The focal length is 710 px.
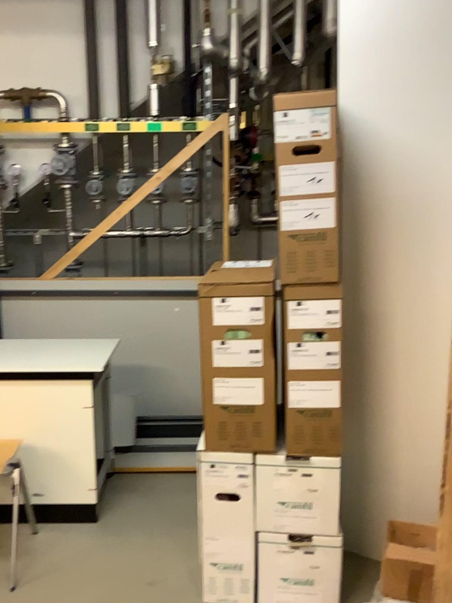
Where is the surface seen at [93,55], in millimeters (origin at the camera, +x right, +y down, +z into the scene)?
(-879, -1617, 4723)

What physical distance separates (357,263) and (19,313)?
7.83 feet

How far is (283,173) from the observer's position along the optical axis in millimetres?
2357

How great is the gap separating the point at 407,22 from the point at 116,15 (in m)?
2.72

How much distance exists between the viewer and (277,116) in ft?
7.74

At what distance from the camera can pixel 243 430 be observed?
2.53 metres

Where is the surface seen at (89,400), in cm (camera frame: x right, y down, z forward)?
(-65, 47, 336)

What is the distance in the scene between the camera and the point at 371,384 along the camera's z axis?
2.80 meters

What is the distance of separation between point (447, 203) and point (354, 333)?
0.63 m

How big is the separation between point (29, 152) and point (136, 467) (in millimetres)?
2279

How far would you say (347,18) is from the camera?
8.26 feet

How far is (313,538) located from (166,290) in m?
2.07

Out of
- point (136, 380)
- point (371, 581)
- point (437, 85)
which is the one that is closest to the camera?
point (437, 85)

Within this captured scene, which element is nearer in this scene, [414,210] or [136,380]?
[414,210]

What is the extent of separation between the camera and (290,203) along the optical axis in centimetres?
239

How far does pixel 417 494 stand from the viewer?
2768 mm

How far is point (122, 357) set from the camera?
434 centimetres

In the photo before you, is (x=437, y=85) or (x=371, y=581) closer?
(x=437, y=85)

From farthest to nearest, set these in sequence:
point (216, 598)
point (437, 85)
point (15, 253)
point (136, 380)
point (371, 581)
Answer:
point (15, 253) > point (136, 380) > point (371, 581) > point (216, 598) > point (437, 85)

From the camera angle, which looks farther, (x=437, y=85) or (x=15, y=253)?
(x=15, y=253)

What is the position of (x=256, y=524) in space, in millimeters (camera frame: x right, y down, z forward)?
(113, 816, 2577)

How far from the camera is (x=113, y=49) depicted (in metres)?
4.72

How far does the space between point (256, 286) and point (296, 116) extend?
0.60 m
